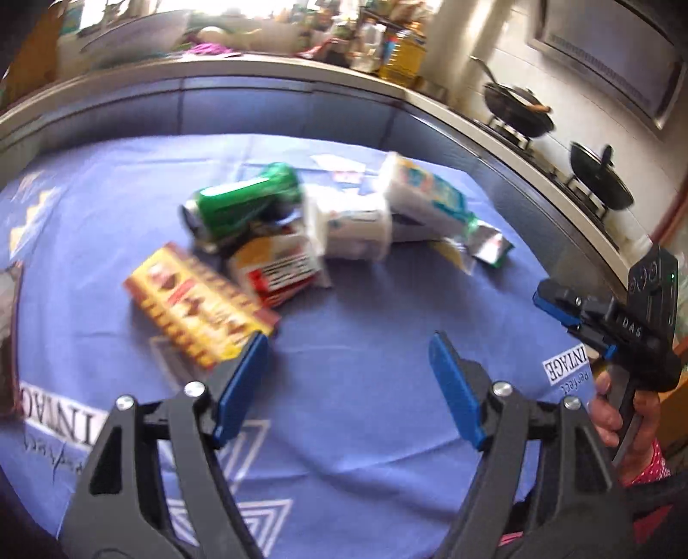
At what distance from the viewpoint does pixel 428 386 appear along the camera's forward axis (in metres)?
0.208

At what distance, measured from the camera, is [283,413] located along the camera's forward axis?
0.160m

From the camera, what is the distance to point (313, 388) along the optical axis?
0.180m

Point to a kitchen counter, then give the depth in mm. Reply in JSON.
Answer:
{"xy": [300, 69], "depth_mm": 562}

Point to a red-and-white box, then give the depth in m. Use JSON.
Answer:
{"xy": [280, 268], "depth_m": 0.214}

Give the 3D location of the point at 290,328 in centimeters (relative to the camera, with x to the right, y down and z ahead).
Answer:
(-4.7, 4.5, 20.6)

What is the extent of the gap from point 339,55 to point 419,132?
533 millimetres

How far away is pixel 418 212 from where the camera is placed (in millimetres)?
254

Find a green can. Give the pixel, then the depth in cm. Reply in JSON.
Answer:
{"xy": [244, 206], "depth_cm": 19.8}

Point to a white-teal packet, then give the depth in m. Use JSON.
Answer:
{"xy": [425, 193], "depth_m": 0.246}

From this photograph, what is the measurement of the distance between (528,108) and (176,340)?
1.055 meters

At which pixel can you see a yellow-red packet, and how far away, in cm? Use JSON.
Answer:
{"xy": [193, 305], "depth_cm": 15.8}

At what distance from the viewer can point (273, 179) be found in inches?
8.57

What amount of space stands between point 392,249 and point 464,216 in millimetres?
93

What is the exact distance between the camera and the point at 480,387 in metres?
0.078

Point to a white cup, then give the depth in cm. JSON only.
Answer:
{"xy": [354, 229], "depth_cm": 22.5}

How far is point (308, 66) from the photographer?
0.564 m

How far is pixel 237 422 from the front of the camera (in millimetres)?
74

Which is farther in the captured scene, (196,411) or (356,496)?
(356,496)

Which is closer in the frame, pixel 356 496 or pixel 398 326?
pixel 356 496

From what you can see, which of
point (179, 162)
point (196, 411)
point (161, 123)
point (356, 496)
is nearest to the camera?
point (196, 411)

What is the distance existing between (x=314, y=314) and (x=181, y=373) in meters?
0.120

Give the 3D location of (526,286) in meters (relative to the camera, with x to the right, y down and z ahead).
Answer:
(0.277, 0.021, 0.346)
